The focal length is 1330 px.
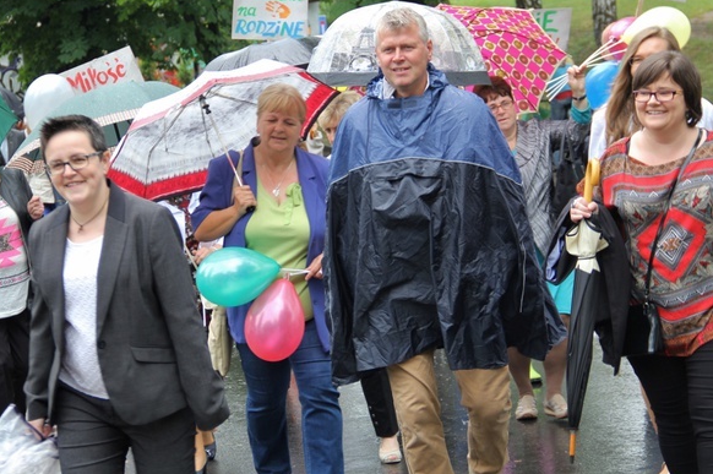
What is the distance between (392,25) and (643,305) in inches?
54.0

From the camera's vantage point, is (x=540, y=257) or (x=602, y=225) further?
(x=540, y=257)

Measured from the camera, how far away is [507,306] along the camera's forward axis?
4935 mm

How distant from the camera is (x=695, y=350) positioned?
15.4ft

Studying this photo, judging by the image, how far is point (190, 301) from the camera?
176 inches

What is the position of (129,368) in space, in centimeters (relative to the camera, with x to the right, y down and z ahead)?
(-75, 43, 440)

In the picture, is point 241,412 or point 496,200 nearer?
point 496,200

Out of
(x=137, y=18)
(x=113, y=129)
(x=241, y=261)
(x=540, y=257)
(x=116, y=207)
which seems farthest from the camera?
(x=137, y=18)

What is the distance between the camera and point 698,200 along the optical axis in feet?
15.2

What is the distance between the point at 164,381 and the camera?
445 centimetres

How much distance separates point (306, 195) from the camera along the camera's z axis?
19.5 feet

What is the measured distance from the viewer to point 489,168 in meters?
4.79

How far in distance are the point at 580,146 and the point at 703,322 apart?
8.28ft

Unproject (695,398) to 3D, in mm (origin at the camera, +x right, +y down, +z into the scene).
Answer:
(1189, 568, 4692)

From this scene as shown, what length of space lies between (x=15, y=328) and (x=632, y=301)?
132 inches

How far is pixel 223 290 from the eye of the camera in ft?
18.9

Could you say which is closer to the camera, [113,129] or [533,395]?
[533,395]

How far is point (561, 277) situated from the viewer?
5.03m

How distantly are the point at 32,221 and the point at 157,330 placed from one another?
2.57 m

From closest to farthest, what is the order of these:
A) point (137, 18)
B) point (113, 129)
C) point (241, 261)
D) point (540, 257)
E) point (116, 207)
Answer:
point (116, 207), point (241, 261), point (540, 257), point (113, 129), point (137, 18)

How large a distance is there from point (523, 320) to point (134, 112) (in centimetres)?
408

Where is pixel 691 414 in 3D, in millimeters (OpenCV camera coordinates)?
(1182, 627, 4716)

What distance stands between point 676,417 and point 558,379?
7.91 feet
